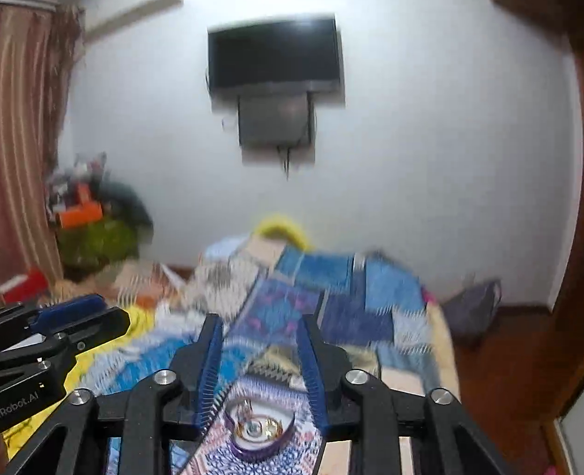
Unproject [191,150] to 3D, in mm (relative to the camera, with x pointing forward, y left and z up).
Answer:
(1630, 604, 543)

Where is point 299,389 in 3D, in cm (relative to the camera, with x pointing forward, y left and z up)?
(42.9, -1.9, -25.2)

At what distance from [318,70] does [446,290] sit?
148.2 cm

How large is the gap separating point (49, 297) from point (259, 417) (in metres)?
1.077

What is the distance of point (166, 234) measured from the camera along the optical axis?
183.1 centimetres

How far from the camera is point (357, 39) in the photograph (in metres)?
1.271

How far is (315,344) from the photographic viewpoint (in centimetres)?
9.7

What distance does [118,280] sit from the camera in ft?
3.710

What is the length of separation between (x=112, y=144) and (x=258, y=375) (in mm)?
1980

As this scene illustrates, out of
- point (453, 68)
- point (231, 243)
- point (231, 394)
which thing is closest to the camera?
point (231, 394)

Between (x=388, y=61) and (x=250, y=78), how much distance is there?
760 mm

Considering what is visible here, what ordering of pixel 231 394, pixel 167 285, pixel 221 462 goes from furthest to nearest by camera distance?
pixel 167 285 > pixel 231 394 > pixel 221 462

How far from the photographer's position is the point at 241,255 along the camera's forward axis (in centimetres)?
90.4

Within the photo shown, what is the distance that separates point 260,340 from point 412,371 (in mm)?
348

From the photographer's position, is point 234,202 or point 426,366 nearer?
point 426,366

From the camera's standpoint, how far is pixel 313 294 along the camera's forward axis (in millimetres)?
820

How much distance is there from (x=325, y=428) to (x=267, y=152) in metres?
1.592

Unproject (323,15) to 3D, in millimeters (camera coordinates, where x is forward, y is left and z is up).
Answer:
(1238, -220, 1238)

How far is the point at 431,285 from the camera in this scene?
162.8 centimetres

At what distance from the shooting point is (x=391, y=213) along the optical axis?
1542 millimetres

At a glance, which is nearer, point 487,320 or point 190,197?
point 487,320

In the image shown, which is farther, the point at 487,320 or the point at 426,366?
the point at 487,320

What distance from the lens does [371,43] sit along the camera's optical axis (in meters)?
1.264
